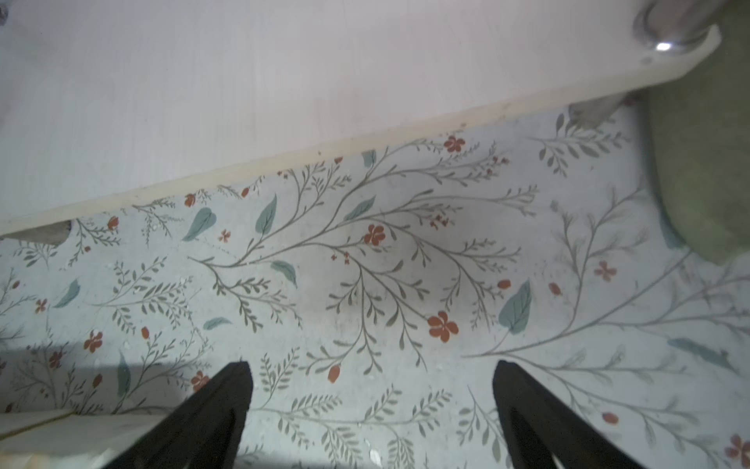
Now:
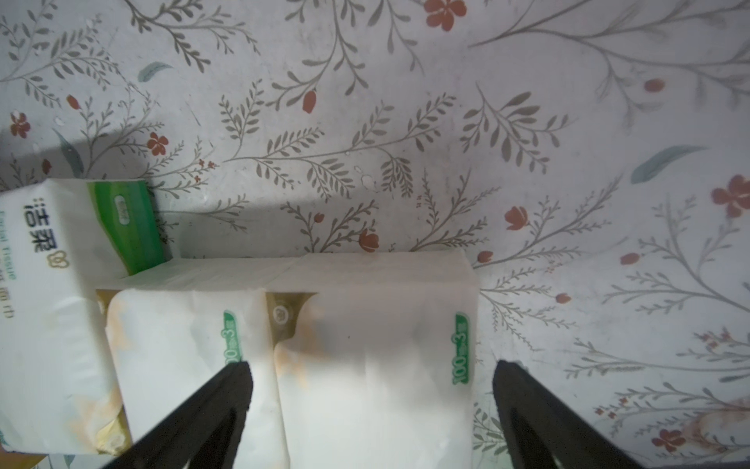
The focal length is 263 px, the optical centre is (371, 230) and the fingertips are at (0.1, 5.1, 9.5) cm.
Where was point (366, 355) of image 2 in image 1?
out of view
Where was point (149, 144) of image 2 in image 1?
[193, 380]
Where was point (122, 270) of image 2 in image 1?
out of view
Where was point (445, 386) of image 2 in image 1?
out of view
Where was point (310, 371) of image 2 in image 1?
out of view
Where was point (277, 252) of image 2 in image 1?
out of view
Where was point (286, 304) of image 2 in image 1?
out of view
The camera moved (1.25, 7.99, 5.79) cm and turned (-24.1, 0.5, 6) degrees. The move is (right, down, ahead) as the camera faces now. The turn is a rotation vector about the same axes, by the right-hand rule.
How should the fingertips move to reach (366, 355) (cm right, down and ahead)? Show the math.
In image 1: out of view, so can't triangulate
Depth ≈ 11.0 cm
Right of the camera ≈ -0.2 cm
Down from the camera ≈ 4.9 cm
From the fingertips = (right, down, depth) - fingertips = (-0.2, 4.9, 11.0) - (0.1, 5.1, 9.5) = (-0.3, -0.2, 1.5) cm
If I closed now, would that point be between the fingertips? maybe
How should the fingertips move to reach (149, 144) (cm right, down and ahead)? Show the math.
In image 1: (193, 380)
Lens distortion: small, but non-square pixels can throw off triangulation
Depth ≈ 16.7 cm
Right of the camera ≈ -14.2 cm
Down from the camera ≈ -5.1 cm
From the fingertips = (right, down, depth) - fingertips = (-14.2, -5.1, 16.7) - (0.1, 5.1, 9.5) = (-14.3, -10.2, 7.2) cm
If I closed now, would that point be between the fingertips? no
